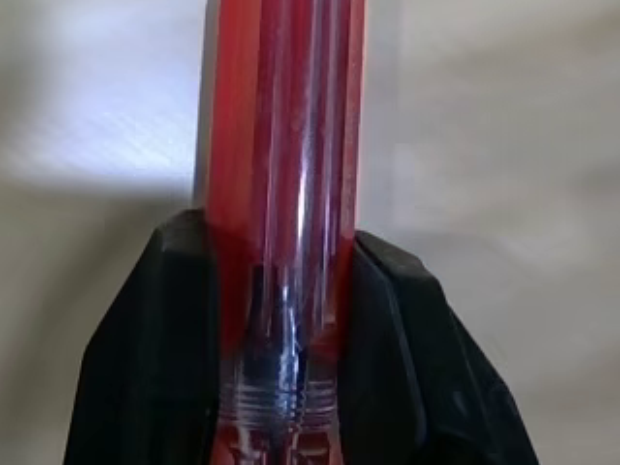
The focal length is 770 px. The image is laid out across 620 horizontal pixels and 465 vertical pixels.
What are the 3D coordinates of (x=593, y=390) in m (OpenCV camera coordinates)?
(0.049, 0.027, 0.139)

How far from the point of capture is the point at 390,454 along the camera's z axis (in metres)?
0.087

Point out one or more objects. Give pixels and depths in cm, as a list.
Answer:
- screwdriver (283,126): 11.2 cm

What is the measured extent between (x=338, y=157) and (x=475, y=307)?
40 millimetres

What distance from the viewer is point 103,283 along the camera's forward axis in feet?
0.406

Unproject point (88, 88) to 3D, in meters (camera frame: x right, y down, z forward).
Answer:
(-0.037, -0.024, 0.125)

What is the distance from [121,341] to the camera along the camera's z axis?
89mm

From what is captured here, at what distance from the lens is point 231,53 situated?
0.376ft

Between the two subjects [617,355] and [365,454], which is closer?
[365,454]

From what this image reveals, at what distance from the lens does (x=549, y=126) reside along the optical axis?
139 mm

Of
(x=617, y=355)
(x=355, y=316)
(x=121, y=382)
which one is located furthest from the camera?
(x=617, y=355)

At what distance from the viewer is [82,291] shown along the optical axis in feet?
0.404

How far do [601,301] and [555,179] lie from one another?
0.023 m

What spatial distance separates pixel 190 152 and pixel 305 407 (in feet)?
0.152

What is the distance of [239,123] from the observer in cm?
11.3

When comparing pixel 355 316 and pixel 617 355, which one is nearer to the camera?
pixel 355 316

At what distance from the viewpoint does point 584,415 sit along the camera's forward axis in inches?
5.43
